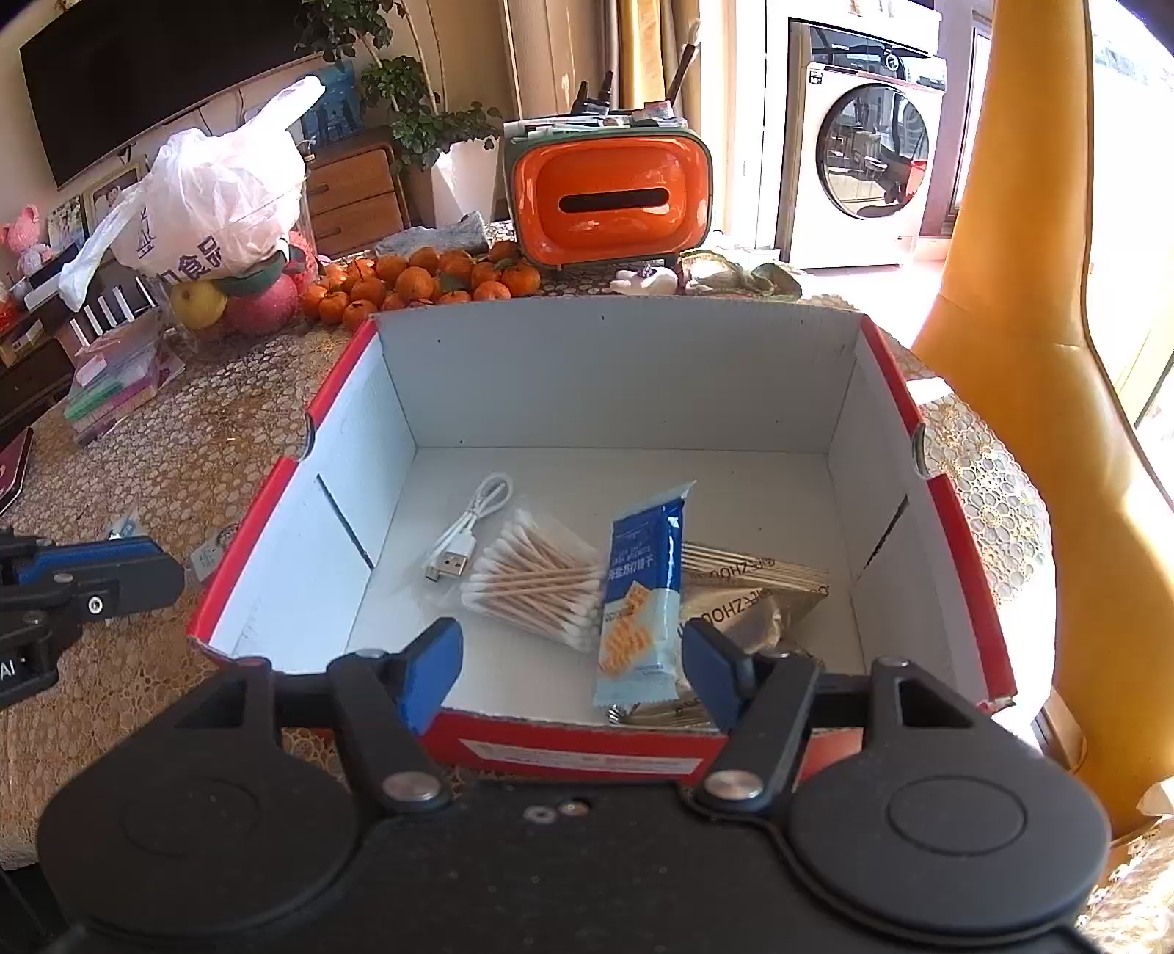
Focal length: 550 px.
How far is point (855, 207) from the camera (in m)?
1.421
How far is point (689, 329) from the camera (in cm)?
27.4
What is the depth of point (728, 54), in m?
0.999
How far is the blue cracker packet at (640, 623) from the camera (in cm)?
24.3
